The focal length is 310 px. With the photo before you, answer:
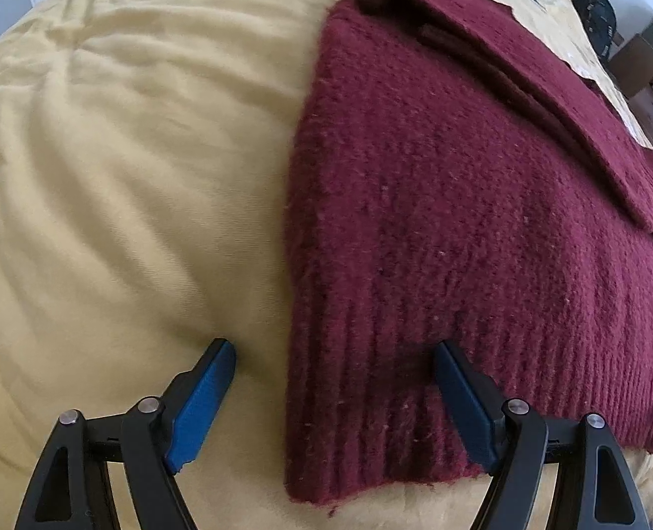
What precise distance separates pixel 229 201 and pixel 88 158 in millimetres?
83

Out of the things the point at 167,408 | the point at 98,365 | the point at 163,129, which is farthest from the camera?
the point at 163,129

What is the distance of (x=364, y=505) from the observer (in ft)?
0.327

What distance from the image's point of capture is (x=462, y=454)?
0.100 metres

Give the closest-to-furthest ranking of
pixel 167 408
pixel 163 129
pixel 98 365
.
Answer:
pixel 167 408
pixel 98 365
pixel 163 129

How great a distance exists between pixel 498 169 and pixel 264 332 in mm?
134

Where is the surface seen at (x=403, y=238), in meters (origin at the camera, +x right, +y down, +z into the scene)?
(0.030, -0.010, 0.115)

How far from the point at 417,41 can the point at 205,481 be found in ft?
0.848

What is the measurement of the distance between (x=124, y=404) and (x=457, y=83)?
9.14 inches

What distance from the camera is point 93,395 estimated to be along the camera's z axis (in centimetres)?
8.8

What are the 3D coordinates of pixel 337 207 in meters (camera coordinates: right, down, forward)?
(0.004, -0.022, 0.113)

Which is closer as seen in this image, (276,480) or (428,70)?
(276,480)

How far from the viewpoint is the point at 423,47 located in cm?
14.9

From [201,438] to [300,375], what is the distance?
0.042 m

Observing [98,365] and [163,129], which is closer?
[98,365]

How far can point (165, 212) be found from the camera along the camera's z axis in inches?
4.41

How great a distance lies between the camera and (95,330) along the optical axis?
9.4cm

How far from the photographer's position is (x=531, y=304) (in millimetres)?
118

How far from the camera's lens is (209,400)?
0.279ft

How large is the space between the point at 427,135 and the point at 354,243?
6.6cm

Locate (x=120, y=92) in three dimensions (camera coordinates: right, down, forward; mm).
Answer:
(-118, -97, 123)

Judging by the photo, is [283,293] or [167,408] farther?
[283,293]

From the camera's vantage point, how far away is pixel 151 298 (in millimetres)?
103
